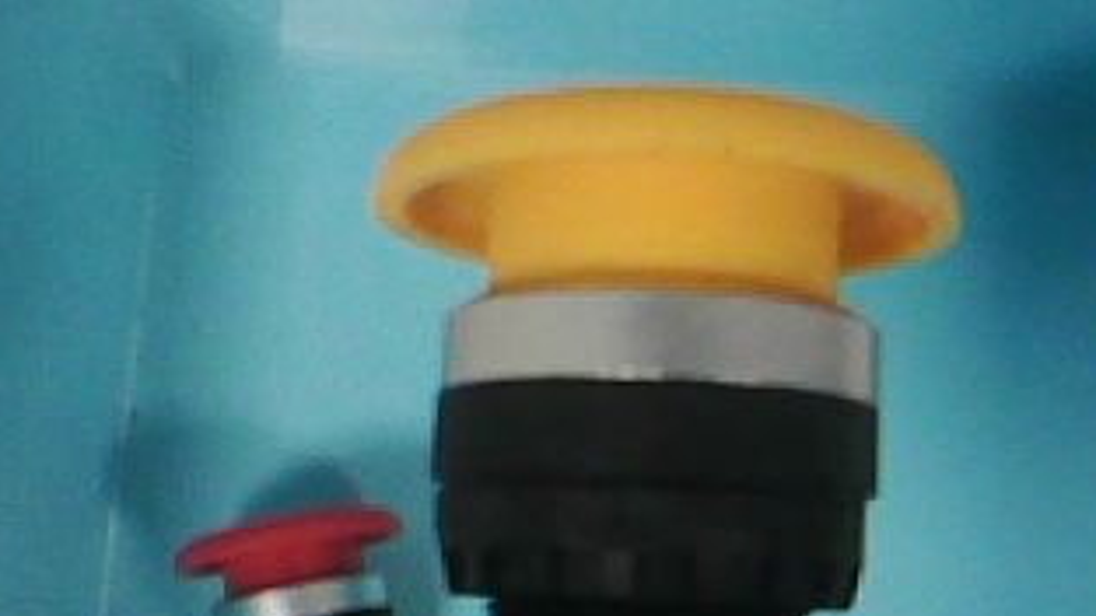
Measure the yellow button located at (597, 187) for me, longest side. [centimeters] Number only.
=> 4
